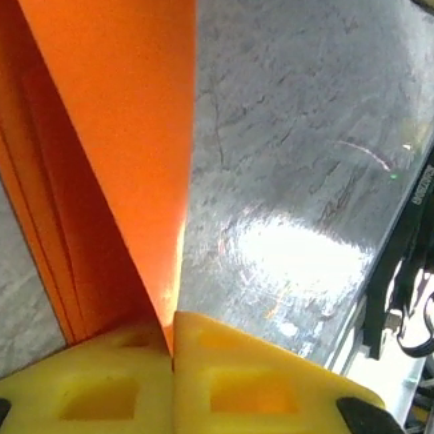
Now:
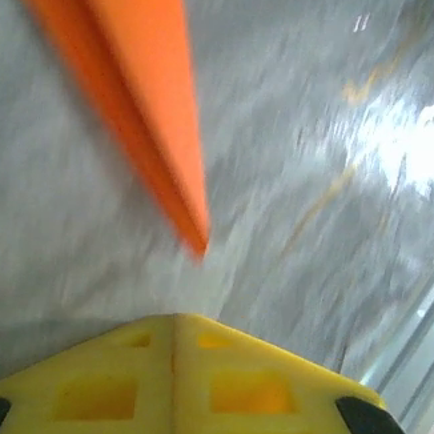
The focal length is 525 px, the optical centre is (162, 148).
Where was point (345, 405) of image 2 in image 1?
on the gripper
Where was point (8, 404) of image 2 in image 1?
on the gripper
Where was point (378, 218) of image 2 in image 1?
hidden
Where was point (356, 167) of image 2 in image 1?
hidden
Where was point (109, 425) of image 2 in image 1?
on the gripper
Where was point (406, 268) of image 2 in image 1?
hidden
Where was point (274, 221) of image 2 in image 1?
hidden
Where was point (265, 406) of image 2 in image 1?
on the gripper
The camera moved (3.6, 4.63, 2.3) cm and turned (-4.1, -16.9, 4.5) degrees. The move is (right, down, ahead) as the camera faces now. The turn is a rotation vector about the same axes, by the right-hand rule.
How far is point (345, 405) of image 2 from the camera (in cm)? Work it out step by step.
Same point in image 1: it moves with the camera, so can't triangulate
Depth by eye ≈ 6.0 cm
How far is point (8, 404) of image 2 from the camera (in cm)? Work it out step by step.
Same point in image 1: it moves with the camera, so can't triangulate
Depth by eye ≈ 6.2 cm
